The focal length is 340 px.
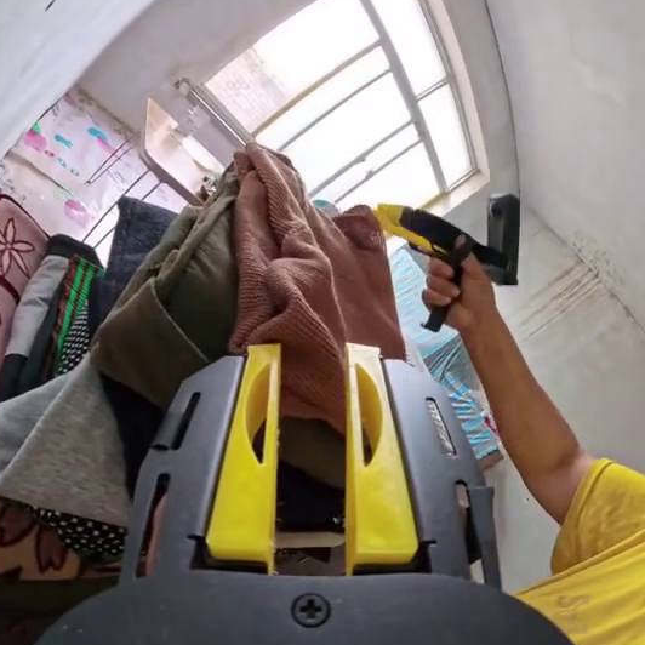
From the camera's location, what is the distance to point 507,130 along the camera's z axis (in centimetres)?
271.1

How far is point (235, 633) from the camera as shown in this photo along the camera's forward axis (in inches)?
1.50

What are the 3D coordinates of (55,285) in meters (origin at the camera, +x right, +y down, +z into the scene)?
(-0.384, -0.062, 0.402)

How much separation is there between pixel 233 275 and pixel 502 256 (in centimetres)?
30.5

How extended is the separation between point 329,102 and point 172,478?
276.6cm

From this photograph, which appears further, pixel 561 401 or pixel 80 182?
pixel 561 401

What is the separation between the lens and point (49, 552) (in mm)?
230

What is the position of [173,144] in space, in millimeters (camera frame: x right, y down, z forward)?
(-384, -480, 796)

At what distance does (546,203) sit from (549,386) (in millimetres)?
1813

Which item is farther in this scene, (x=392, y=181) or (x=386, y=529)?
(x=392, y=181)

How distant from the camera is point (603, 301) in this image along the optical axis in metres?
2.561

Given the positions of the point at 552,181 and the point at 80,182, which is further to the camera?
the point at 552,181

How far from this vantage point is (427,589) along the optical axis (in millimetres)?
46

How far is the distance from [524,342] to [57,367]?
326.3 centimetres

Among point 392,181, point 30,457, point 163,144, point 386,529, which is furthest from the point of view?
point 392,181

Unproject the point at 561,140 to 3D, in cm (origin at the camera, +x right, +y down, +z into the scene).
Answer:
(196.4, -151.9, 221.5)

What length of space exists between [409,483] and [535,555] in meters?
3.296

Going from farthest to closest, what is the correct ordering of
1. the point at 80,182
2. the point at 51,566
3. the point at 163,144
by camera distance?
1. the point at 80,182
2. the point at 163,144
3. the point at 51,566

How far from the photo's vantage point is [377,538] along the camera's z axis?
0.061 metres

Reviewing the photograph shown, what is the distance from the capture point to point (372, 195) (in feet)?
9.879

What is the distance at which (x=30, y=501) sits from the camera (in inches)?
5.61

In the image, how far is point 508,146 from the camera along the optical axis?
2.852 metres

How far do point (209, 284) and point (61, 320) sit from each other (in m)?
0.308
